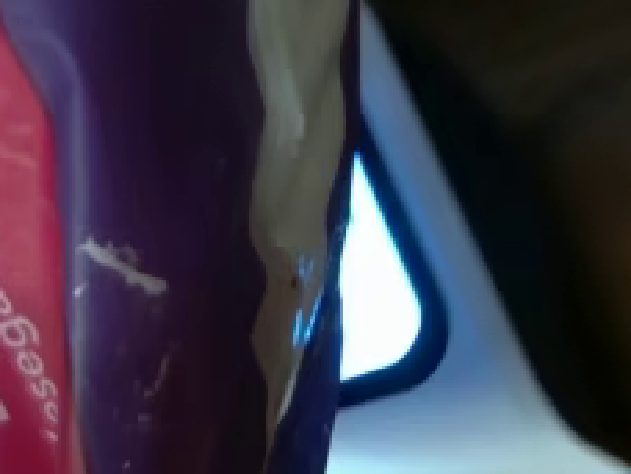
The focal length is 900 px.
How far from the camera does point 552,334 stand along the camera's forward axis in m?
0.210

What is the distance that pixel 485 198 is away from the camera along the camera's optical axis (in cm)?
21.4

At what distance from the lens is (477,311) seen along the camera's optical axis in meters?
0.177

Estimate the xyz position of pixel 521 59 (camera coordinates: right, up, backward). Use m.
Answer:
(0.052, 0.047, -0.258)

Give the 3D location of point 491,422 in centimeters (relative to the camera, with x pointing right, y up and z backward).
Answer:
(3.0, -3.3, -17.3)

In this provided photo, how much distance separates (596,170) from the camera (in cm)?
24.1

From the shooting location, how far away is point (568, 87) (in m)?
0.249

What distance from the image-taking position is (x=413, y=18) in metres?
0.281

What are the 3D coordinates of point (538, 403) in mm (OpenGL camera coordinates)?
(38, -30, -175)

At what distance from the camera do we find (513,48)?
26.1 cm

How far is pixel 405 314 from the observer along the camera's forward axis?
7.12 inches

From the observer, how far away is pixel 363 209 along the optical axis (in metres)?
0.181
